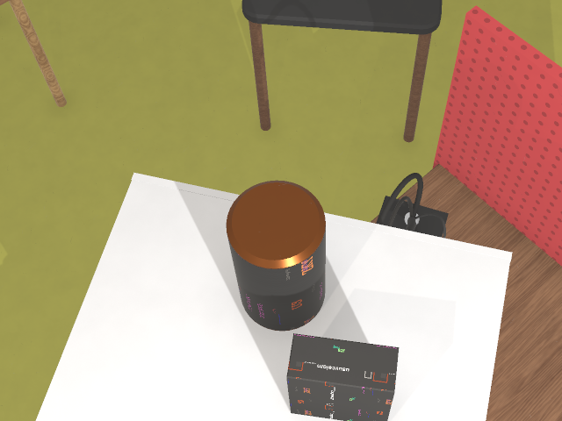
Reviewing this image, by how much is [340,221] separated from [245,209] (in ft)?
0.487

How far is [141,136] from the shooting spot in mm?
2297

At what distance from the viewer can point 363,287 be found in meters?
0.671

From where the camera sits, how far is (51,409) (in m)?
0.635

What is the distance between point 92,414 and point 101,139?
5.692 feet

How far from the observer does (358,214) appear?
2.156 meters

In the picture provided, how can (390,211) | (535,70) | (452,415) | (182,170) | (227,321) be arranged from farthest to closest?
(182,170) > (390,211) > (535,70) > (227,321) > (452,415)

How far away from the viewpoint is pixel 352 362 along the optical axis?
1.814ft

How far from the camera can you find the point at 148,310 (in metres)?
0.669

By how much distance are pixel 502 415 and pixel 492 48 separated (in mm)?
535

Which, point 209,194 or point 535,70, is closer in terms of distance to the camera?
point 209,194

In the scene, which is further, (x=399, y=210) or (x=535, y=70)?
(x=399, y=210)

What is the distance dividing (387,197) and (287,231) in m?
0.739

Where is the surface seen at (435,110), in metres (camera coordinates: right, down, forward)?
(0.413, -0.269, 2.297)

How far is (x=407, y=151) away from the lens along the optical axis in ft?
7.344

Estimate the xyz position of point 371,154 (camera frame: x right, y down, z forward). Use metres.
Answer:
(0.235, -0.145, 2.238)

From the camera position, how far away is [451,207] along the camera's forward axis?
1.439 metres

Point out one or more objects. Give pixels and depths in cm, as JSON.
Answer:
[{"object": "box", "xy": [341, 379], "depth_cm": 54.8}]
